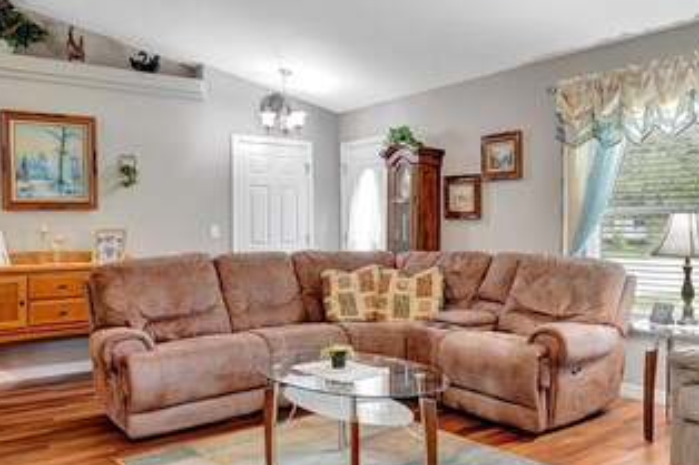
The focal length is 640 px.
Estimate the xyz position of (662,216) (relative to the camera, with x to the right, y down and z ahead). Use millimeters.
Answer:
(2140, -104, 4106)

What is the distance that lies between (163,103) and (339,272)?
247 cm

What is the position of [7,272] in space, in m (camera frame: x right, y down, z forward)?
(-2.40, 0.29, 5.05)

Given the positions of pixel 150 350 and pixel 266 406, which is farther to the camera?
pixel 150 350

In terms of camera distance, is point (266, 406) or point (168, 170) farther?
point (168, 170)

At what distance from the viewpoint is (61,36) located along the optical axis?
5.87 metres

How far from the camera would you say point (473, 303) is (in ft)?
15.6

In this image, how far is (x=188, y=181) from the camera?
20.7 feet

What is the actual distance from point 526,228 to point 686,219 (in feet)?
5.24

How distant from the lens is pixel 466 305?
4788 millimetres

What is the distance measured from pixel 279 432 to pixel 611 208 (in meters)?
2.71

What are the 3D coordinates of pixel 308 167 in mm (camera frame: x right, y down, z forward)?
(-391, -685, 6947)

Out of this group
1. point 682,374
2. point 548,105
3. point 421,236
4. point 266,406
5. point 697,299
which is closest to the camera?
point 682,374

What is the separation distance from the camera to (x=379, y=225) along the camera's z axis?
6.52m

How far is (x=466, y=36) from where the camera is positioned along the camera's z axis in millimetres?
4630

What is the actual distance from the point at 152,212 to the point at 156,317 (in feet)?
6.61

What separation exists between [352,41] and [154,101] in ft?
6.77

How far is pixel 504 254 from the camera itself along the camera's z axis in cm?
471

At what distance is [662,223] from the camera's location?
4110mm

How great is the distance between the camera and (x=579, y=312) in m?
3.96

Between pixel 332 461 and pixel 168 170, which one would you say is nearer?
pixel 332 461

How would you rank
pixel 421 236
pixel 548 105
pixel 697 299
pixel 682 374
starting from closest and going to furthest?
pixel 682 374 < pixel 697 299 < pixel 548 105 < pixel 421 236

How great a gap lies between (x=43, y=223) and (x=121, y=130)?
39.8 inches
